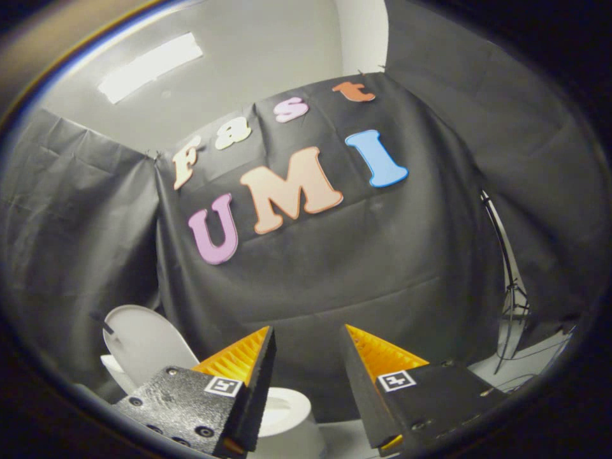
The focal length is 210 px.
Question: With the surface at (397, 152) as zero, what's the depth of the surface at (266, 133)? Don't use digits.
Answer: Twenty centimetres

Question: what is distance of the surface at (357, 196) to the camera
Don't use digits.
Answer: Sixty-seven centimetres

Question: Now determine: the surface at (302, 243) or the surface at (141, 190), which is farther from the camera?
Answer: The surface at (141, 190)

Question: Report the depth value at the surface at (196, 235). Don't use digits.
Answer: Eighty-five centimetres

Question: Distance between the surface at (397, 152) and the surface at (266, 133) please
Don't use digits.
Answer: Fifty-nine centimetres

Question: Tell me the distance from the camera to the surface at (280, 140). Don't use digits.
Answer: Eighty centimetres

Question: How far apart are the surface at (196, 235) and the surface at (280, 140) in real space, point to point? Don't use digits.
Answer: Sixty-one centimetres

